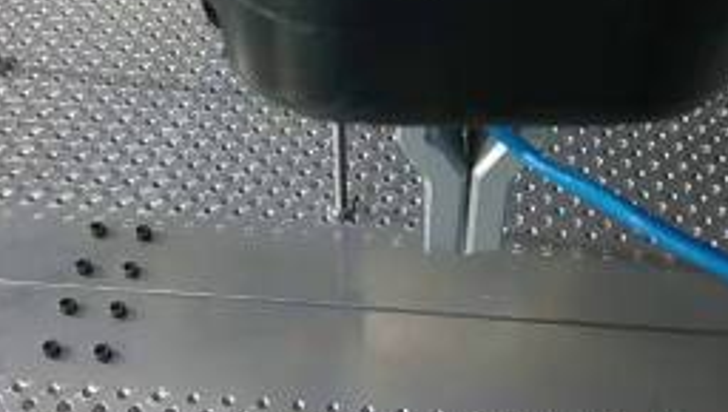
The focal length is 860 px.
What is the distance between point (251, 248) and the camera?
57.3 centimetres

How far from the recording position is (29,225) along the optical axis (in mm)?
585

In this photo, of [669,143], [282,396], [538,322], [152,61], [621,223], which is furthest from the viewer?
[152,61]

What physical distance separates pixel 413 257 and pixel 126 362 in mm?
189

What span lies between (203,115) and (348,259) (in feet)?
0.579

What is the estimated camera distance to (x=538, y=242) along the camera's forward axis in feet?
1.895

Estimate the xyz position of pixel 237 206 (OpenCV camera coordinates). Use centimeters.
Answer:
(-8.7, 0.0, 59.8)

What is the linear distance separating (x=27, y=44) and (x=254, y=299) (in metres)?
0.321

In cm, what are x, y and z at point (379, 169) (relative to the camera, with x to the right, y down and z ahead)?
(1.1, -2.7, 62.2)

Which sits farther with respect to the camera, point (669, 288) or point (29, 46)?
point (29, 46)

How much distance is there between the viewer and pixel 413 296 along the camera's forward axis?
0.549 meters

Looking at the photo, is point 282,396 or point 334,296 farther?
point 334,296

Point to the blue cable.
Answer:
(695, 251)

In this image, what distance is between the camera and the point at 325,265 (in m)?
0.564

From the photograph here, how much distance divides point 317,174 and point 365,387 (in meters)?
0.172

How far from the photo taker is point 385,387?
0.507 metres

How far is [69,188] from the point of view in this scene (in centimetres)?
60.7

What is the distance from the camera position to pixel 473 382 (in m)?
0.510
